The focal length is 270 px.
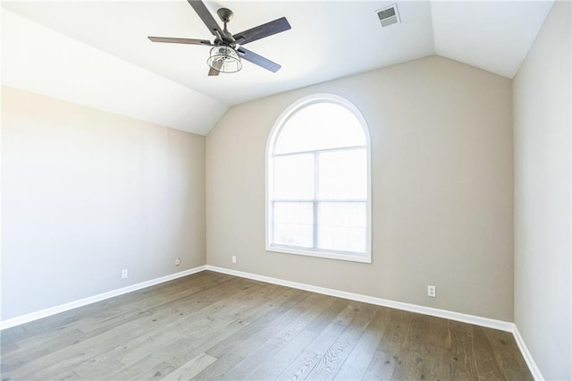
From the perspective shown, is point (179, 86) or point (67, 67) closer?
point (67, 67)

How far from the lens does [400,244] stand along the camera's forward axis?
10.8 ft

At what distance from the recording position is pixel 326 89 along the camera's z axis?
3.87 metres

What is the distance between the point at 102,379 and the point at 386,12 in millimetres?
3843

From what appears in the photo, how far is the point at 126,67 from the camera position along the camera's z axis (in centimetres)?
335

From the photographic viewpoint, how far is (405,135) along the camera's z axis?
10.8 ft

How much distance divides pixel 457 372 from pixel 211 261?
13.6ft

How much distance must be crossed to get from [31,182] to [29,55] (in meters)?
1.39

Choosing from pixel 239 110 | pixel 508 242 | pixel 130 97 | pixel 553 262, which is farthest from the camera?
pixel 239 110

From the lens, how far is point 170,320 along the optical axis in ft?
10.0

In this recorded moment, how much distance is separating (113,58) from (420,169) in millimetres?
3904

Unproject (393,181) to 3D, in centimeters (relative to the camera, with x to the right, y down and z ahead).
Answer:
(136, -12, 336)

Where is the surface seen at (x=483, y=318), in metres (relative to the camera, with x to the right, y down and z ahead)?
(2.11, 1.37, 2.84)

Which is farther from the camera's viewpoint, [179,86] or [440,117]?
[179,86]

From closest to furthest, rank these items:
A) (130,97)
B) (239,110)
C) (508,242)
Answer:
(508,242) → (130,97) → (239,110)

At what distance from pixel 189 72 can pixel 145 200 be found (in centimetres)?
213

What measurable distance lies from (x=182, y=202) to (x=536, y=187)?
15.6ft

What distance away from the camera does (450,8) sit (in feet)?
7.04

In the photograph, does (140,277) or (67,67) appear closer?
(67,67)

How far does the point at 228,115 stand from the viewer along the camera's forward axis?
4.95 metres

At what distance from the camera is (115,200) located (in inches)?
154

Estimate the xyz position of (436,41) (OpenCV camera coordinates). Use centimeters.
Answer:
(158, -156, 279)

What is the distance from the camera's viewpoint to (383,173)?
343 cm
